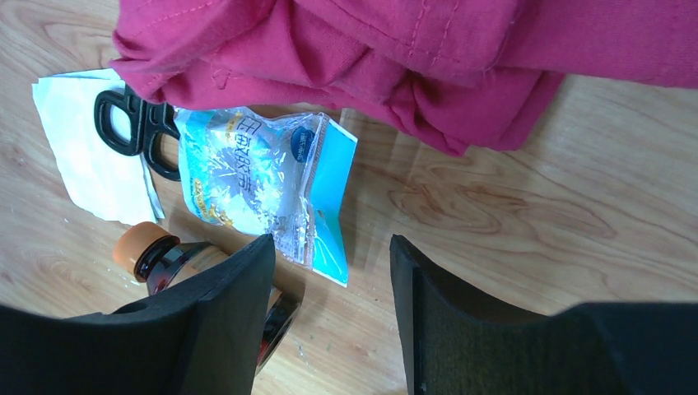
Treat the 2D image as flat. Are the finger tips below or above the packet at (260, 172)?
below

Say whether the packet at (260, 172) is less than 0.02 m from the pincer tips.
no

